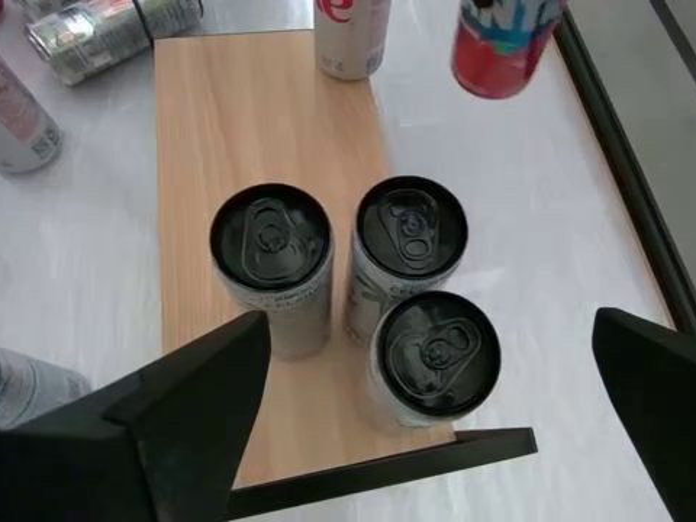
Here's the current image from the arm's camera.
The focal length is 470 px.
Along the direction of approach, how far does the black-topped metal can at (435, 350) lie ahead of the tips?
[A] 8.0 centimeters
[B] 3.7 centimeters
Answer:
A
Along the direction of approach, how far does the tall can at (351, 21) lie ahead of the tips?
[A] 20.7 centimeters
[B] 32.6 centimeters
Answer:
B
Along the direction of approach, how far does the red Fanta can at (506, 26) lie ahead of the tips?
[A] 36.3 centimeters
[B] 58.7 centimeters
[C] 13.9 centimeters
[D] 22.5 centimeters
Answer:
D
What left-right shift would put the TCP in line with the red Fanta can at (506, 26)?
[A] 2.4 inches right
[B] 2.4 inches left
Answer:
A
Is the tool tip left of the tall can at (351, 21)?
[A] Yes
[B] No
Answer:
B
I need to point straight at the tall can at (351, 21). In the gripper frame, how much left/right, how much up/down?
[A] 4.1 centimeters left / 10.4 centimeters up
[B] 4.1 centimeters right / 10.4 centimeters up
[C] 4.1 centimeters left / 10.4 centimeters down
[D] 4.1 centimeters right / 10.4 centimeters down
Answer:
A
